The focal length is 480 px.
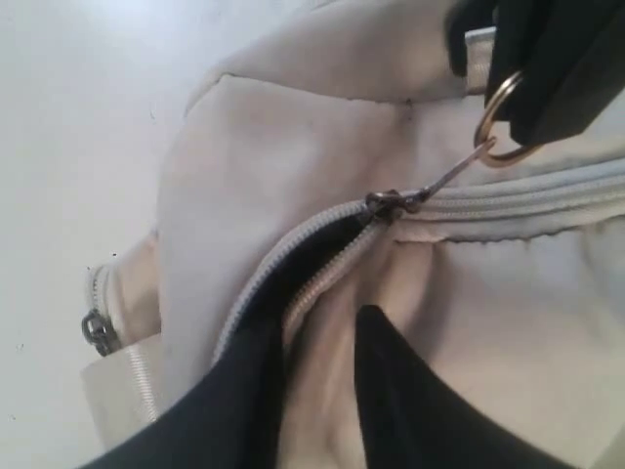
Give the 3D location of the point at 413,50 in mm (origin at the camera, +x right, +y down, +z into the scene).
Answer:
(33, -52, 155)

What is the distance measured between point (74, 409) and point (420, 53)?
0.33m

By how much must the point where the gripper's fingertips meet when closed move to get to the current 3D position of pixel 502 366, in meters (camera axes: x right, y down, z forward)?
(0.058, 0.016, 0.030)

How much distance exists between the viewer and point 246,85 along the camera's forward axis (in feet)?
0.47

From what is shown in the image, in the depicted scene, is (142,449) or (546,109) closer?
(142,449)

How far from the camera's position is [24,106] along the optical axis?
0.41 metres

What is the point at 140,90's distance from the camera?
39.0 cm

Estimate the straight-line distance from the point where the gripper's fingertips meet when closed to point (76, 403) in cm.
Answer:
29.7

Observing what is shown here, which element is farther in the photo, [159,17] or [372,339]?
[159,17]

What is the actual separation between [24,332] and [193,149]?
309 mm

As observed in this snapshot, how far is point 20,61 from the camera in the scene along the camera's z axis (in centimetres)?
43.0

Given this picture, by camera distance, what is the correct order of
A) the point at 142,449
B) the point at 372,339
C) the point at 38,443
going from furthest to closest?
the point at 38,443 → the point at 372,339 → the point at 142,449

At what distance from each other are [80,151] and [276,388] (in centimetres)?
35.0

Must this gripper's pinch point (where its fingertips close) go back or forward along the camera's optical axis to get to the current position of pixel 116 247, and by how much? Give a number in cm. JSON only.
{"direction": "forward", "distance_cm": 24.3}

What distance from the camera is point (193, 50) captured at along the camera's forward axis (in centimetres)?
38.6

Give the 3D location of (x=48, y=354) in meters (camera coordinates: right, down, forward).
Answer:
(-0.193, 0.104, 0.358)

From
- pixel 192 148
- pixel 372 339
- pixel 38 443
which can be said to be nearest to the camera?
pixel 372 339

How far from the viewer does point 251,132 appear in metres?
0.14

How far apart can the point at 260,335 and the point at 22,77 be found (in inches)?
16.89

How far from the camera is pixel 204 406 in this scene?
7.5 centimetres

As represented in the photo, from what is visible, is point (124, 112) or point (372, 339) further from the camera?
point (124, 112)

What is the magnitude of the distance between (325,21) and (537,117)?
0.239ft

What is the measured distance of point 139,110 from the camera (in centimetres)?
38.5

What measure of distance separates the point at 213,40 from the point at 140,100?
0.08m

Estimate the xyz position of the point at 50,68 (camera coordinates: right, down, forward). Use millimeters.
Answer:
(-225, -124, 419)

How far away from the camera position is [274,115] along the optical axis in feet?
0.47

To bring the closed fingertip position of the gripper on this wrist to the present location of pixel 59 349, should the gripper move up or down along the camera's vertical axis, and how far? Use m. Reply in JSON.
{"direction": "down", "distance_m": 0.068}
